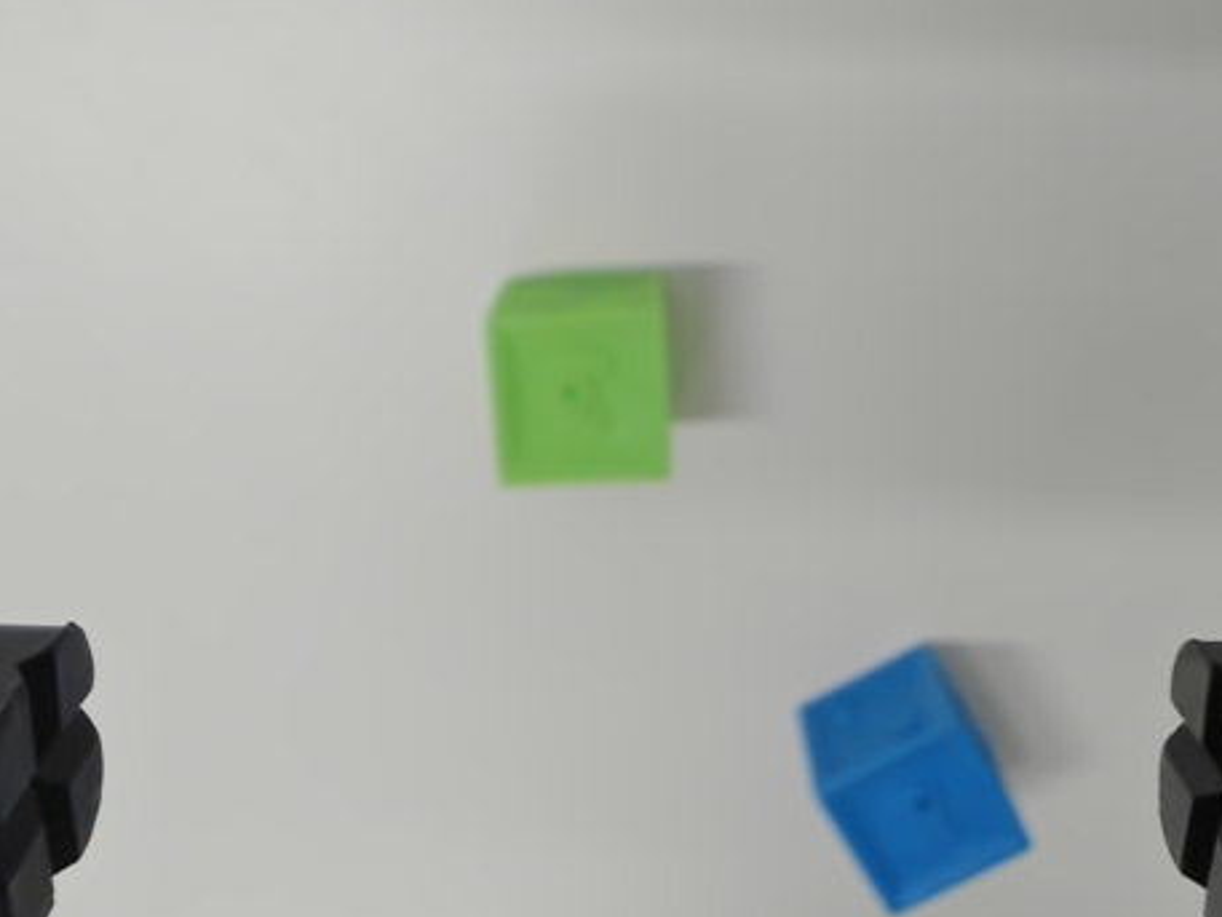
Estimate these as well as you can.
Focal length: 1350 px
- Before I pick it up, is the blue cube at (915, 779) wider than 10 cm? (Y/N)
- N.
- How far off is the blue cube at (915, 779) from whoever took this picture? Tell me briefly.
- About 44.1 cm.
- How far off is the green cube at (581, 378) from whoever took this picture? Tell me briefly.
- Close to 41.3 cm.
